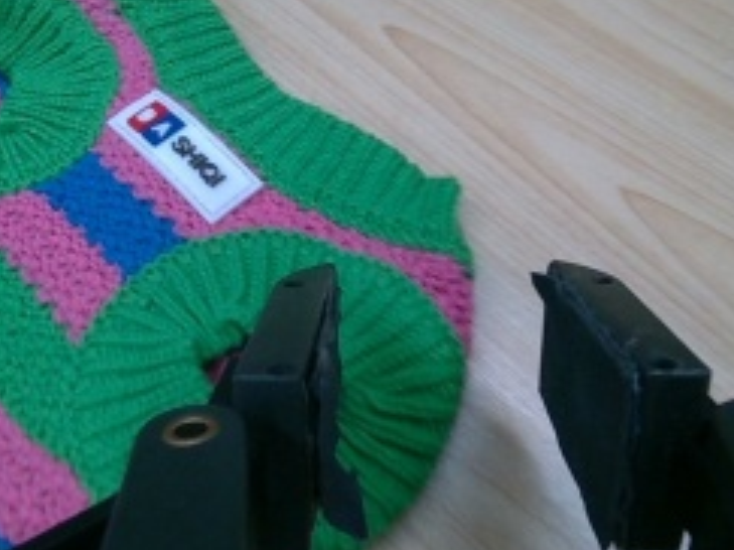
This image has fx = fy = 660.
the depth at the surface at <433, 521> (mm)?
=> About 114mm
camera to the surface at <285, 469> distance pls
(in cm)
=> About 7.0cm
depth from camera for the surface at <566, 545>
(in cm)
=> About 11.2cm
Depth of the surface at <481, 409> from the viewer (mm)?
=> About 124mm
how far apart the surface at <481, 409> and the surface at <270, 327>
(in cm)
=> About 5.9cm
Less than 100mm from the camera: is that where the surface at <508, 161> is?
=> No
